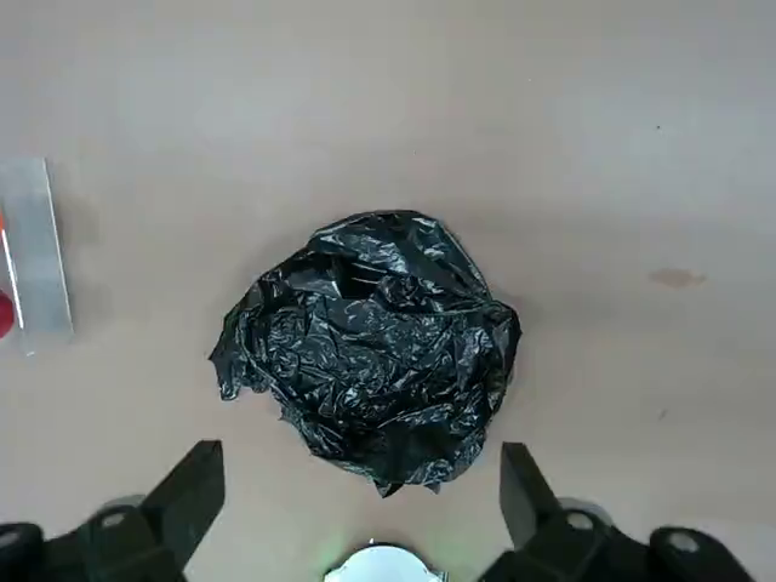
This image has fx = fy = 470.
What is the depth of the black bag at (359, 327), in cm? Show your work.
Physical size ≈ 33.9 cm
Endpoints: (267, 271), (496, 410)
Size in pixels = √((496 − 267)² + (410 − 271)²) = 268 px
Distance from the camera = focal length × physical size / size in pixels = 470 × 33.9 / 268 = 59.5 cm
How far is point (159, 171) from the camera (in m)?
0.580
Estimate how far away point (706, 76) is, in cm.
54.9
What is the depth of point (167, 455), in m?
0.692
